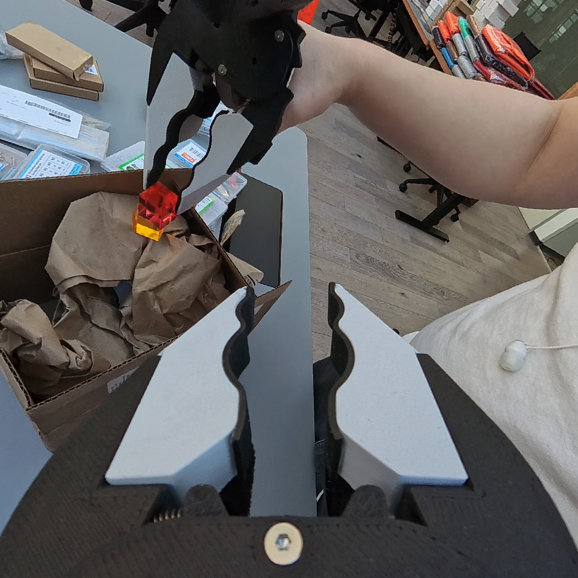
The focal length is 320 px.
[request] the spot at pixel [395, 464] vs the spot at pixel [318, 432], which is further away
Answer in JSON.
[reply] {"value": "spot at pixel [318, 432]"}
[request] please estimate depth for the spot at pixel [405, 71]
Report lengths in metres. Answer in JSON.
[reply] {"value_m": 0.306}
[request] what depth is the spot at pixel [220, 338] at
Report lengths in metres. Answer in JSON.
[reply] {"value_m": 0.100}
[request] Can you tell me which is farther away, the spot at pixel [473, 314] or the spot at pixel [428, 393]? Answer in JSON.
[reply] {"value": "spot at pixel [473, 314]"}
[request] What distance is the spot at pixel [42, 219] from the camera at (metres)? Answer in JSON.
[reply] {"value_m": 0.288}
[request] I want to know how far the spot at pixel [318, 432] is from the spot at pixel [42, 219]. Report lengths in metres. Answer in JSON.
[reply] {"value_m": 0.403}
